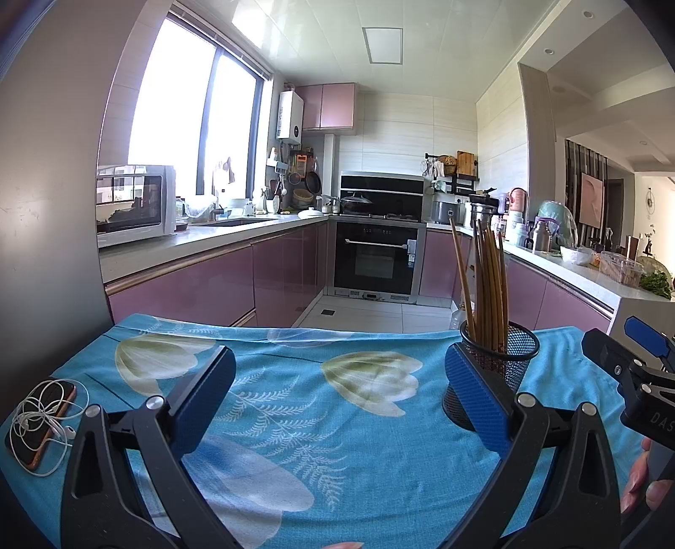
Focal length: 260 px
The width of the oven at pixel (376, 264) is 88 cm.
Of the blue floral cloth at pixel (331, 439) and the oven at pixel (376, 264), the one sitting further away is the oven.
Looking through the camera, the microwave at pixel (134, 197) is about 60 cm away.
